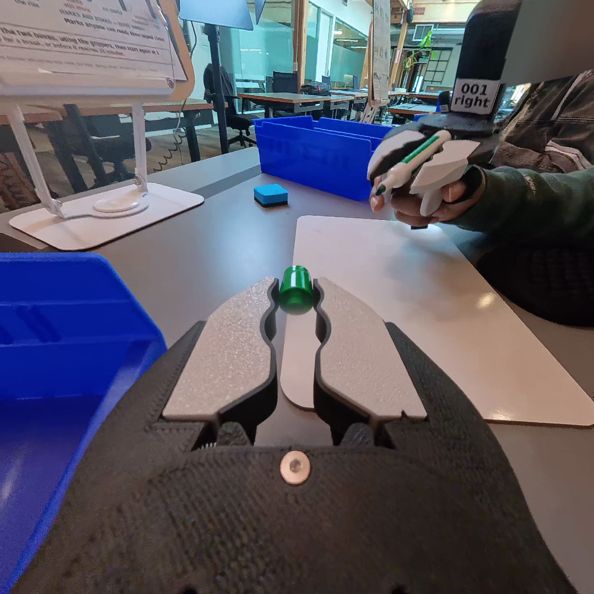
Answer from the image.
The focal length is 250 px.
1. Assess if the white document stand at pixel (106, 205) is at a larger distance from the camera than the blue bin at pixel (318, 154). Answer in JSON.
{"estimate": false}
2. how far away is the green marker cap at pixel (295, 290) from the camera in this shot
Measure in cm. No need to be exact. Answer in JSON.
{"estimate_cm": 12}
3. Quick one: depth of the blank whiteboard at pixel (402, 305), in cm? No need to be exact. Answer in JSON.
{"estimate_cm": 25}
4. How far is the white document stand at pixel (106, 205) from the green marker cap at pixel (295, 290), in cm? No need to be exact. Answer in JSON.
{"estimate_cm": 41}
5. How far from the camera would you say the spot at (161, 173) is, in cm? No need to be exact. Answer in JSON.
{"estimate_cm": 55}
6. Need depth of the blue eraser at pixel (270, 195) from the camera. Measure in cm. No need to be exact. Answer in JSON.
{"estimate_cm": 43}
